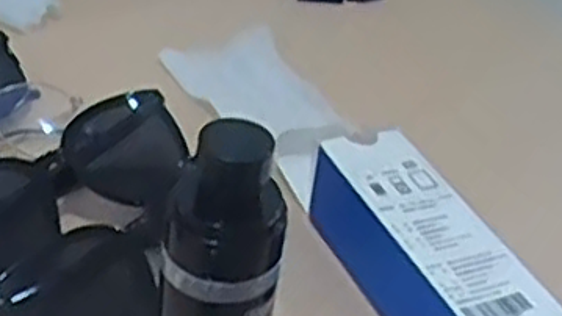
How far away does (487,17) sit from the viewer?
3.013ft

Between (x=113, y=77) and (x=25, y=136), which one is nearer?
(x=25, y=136)

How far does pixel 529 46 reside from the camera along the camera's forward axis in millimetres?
919

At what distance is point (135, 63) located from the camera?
1.872 ft

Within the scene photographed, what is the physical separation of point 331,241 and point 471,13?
553mm

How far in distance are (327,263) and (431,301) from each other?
0.08 metres

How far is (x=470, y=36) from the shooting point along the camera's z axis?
3.147ft

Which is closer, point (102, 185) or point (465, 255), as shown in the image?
point (465, 255)

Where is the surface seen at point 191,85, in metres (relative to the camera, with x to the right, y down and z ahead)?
(-0.053, -0.044, 0.548)

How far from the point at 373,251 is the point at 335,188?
3.8 cm

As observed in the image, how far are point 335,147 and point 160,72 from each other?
163mm

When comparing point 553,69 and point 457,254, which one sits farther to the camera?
point 553,69

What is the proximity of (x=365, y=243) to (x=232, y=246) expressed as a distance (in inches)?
5.80

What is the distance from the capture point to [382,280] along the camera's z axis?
0.40 meters

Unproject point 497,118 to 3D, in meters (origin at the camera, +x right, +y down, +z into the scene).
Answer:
(0.255, -0.047, 1.080)

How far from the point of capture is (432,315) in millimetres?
367

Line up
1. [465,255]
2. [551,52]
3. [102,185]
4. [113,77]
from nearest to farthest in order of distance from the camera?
[465,255] < [102,185] < [113,77] < [551,52]

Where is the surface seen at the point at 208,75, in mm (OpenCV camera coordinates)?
(-44, -50, 555)

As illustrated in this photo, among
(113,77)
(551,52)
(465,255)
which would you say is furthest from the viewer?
(551,52)

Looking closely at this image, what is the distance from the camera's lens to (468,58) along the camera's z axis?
3.295 ft

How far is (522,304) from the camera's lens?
1.181 feet

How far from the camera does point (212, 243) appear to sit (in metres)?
0.27

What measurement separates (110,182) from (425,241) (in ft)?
0.50
